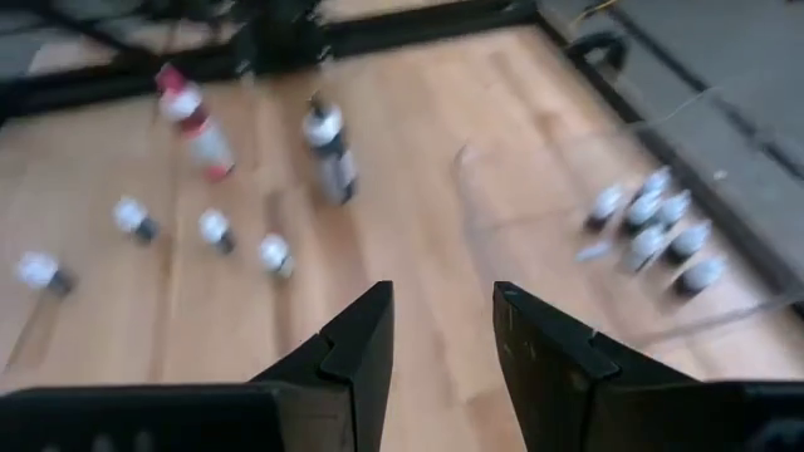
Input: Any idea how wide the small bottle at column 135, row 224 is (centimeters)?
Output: 2.6 cm
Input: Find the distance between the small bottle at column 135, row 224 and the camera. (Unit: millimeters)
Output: 372 mm
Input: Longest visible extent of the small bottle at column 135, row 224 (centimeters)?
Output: 4.5 cm
